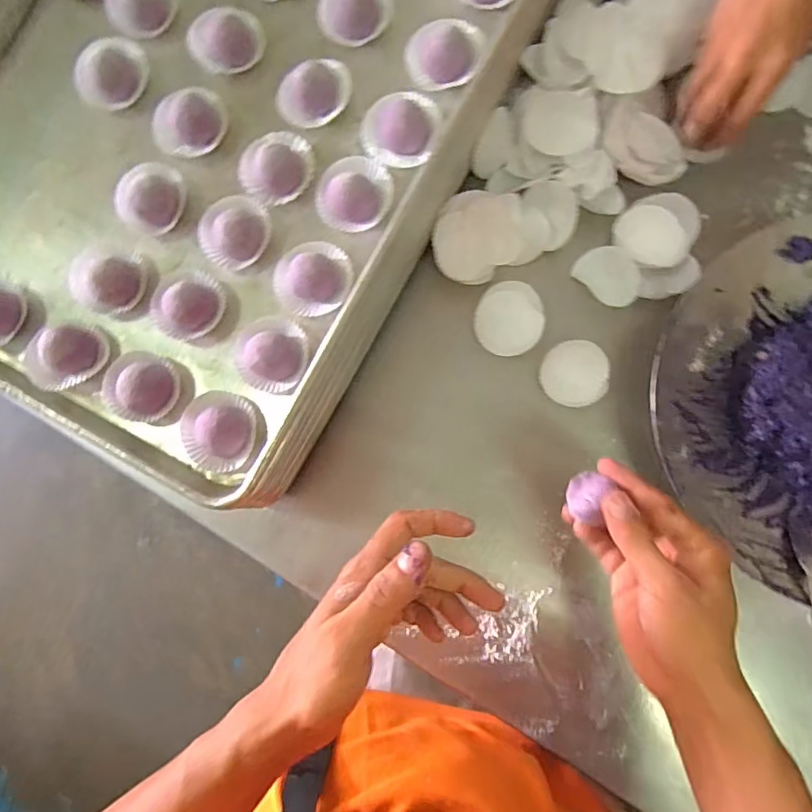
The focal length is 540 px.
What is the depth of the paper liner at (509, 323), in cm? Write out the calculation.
Edge pixels: (509, 281), (509, 357)
Actual span: about 7.0 cm
Span in pixels = 357 - 281 = 76 px
Distance = focal length * actual span / span in pixels = 540 * 7.0 / 76 = 49.7 cm
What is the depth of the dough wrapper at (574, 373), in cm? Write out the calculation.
Edge pixels: (538, 373), (610, 373)
Actual span: about 6.4 cm
Span in pixels = 610 - 538 = 72 px
Distance = focal length * actual span / span in pixels = 540 * 6.4 / 72 = 48.0 cm
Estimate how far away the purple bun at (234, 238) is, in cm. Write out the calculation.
Edge pixels: (234, 195), (234, 271)
Actual span: about 6.0 cm
Span in pixels = 271 - 195 = 76 px
Distance = focal length * actual span / span in pixels = 540 * 6.0 / 76 = 42.6 cm
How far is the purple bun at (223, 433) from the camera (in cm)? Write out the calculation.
Edge pixels: (180, 430), (266, 430)
Actual span: about 6.5 cm
Span in pixels = 266 - 180 = 86 px
Distance = focal length * actual span / span in pixels = 540 * 6.5 / 86 = 40.8 cm
